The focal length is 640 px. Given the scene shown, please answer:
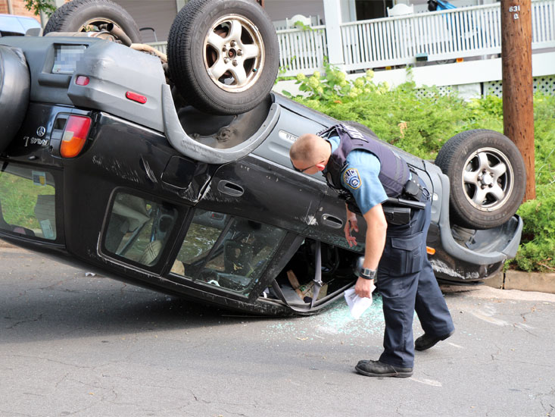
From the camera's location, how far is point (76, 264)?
4.10 m

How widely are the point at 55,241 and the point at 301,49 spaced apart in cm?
985

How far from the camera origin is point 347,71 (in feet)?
44.1

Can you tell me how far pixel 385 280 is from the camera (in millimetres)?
3833

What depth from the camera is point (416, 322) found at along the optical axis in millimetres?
4844

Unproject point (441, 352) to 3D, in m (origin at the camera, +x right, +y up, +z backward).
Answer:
(1.10, -0.97, -4.27)

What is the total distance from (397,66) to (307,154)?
1070 centimetres

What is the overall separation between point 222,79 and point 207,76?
0.47 meters

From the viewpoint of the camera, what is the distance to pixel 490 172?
5335mm

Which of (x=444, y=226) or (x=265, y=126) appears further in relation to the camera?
(x=444, y=226)

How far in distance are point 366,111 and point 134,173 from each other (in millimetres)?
5287

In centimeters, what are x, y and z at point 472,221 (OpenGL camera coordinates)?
(160, -10, -520)

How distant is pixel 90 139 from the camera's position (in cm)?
365

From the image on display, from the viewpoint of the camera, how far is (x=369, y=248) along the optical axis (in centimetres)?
347

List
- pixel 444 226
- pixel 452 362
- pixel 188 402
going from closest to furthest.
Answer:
1. pixel 188 402
2. pixel 452 362
3. pixel 444 226

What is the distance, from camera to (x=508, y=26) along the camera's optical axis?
21.0 feet

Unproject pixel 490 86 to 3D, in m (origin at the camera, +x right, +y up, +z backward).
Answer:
(4.17, 2.40, -12.42)

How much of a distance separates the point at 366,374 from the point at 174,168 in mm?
1711

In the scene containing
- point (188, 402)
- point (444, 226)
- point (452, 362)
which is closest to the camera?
point (188, 402)

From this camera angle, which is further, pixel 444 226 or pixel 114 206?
pixel 444 226

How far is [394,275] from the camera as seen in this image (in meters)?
3.80

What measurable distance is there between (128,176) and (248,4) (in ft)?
4.34

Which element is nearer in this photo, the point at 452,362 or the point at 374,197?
the point at 374,197
